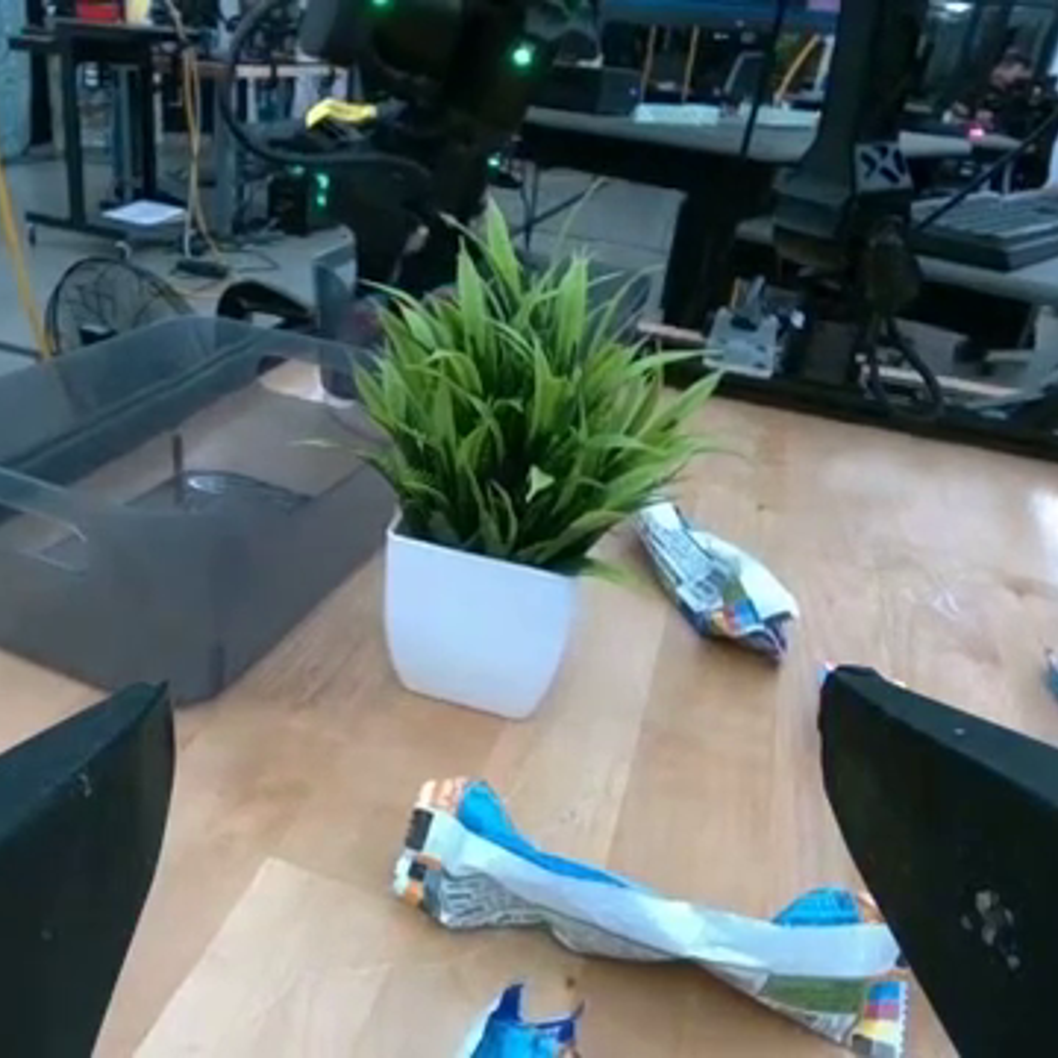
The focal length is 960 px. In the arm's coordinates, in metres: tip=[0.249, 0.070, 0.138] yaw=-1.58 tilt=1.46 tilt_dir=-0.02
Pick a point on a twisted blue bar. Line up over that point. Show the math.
Twisted blue bar: at (659, 912)
Going straight down, the gripper lands: below the picture
Offset right in the picture: about 0.064 m
Offset up in the picture: about 0.082 m
Picture right, in the arm's axes = (cos(yaw), sin(yaw)) = (cos(-1.58), sin(-1.58)) = (-0.009, -1.000)
Picture up, in the arm's axes = (-sin(yaw), cos(yaw)) = (1.000, -0.009)
Move = offset right * picture right + offset up * picture up = 0.064 * (-0.009, -1.000) + 0.082 * (1.000, -0.009) = (0.081, -0.065) m
Goal = tip + move = (0.249, 0.070) + (0.081, -0.065) = (0.330, 0.005) m
Distance to move = sqrt(0.081^2 + (-0.065)^2) = 0.104 m
Lined up before the move (within 0.02 m)? 0.104 >= 0.02, so no
